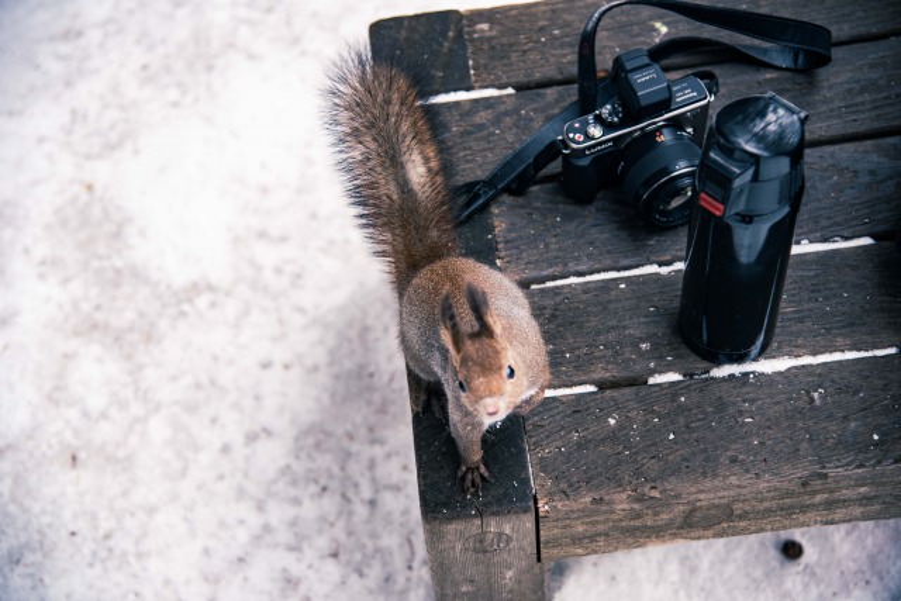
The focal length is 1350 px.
Prompt: 10 cm wide hole, the lens barrel at (x=660, y=173) pass or not
True or false?
Response: true

Prompt: For this image, determine the depth of the squirrel at (x=427, y=261). Report lengths in cm. Round it.
Response: Around 90 cm.

Prompt: Say how far the squirrel at (x=427, y=261) is from the lens barrel at (x=660, y=173). Report lengths in cm. Round it.
Response: That's roughly 17 cm.

